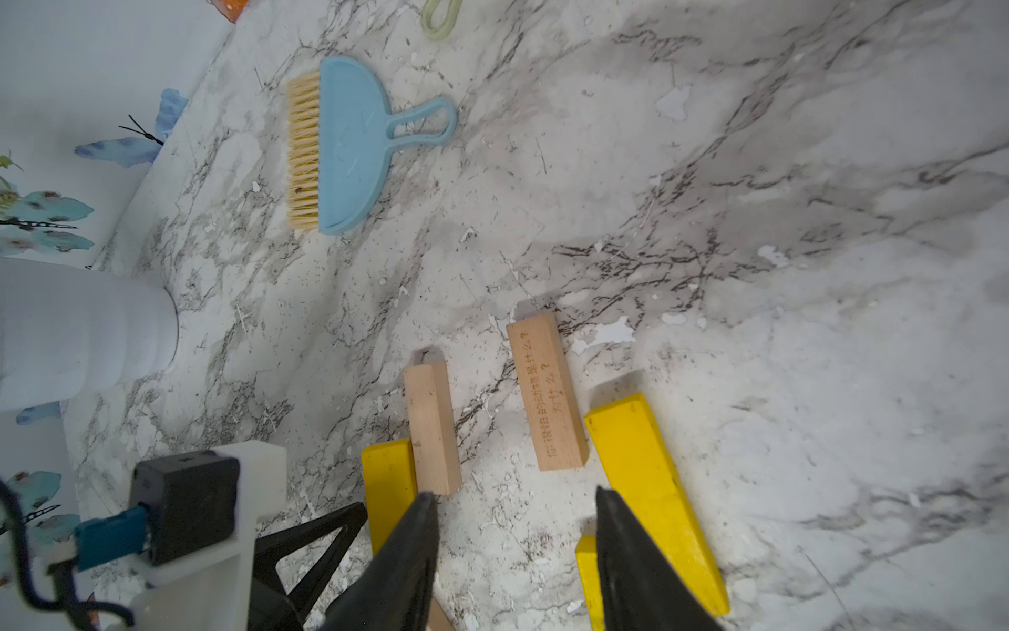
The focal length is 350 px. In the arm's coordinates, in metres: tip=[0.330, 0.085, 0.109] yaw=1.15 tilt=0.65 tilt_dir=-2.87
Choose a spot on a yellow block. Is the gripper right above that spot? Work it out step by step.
Yellow block: pixel (625, 435)
Spot straight below the gripper: (587, 425)
Error right in the picture ≈ 0.018 m
Error up in the picture ≈ -0.002 m
Picture right, in the arm's axes = (cos(yaw), sin(yaw)) = (cos(1.15), sin(1.15)) = (0.408, 0.913)
Picture up, in the arm's axes = (-sin(yaw), cos(yaw)) = (-0.913, 0.408)
Move = error right · picture right + error up · picture up = 0.018 · (0.408, 0.913) + (-0.002) · (-0.913, 0.408) = (0.009, 0.016) m
Target = tip + move = (0.330, 0.085) + (0.009, 0.016) = (0.339, 0.101) m
Length of the move = √(0.009² + 0.016²) = 0.018 m
Lined up (within 0.02 m)? 0.018 < 0.02, so yes
